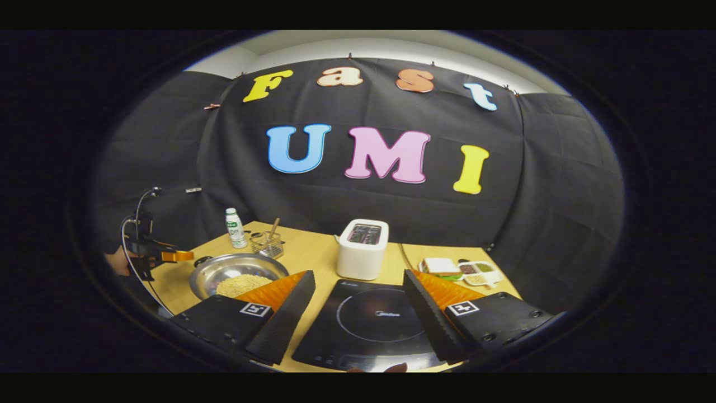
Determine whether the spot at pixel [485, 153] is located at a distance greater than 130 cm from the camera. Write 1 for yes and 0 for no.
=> 0
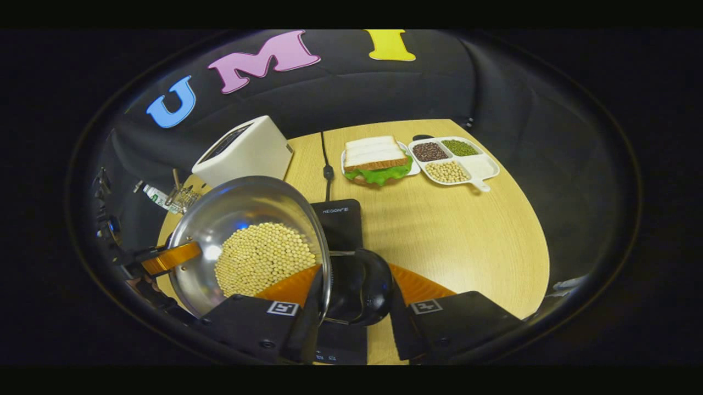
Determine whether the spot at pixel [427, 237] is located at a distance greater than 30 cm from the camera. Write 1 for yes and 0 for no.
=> 0
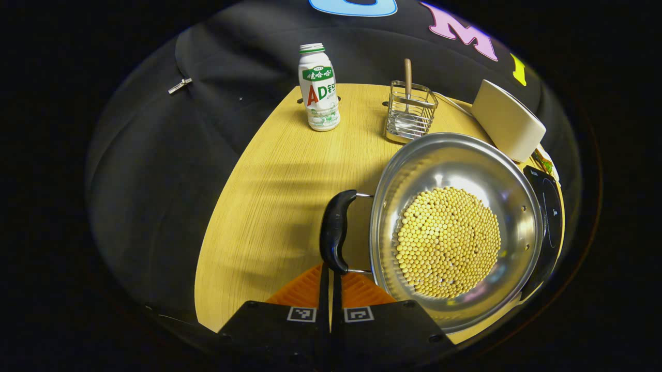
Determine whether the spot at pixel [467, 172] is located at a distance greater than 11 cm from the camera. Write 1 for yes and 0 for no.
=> 1
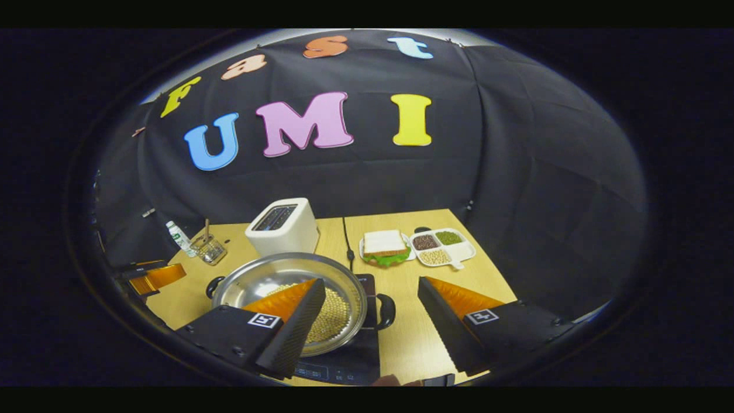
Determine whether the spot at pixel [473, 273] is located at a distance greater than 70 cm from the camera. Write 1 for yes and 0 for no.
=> 0
